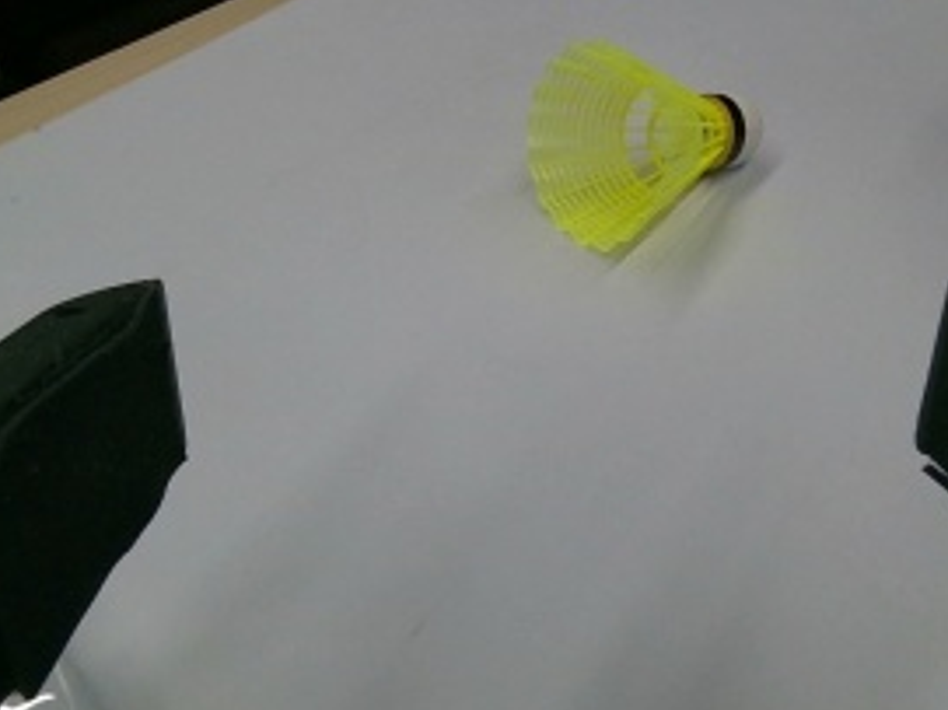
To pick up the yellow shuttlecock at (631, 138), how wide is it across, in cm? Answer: 6.2 centimeters.
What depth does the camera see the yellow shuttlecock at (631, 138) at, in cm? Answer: 27.8 centimeters.
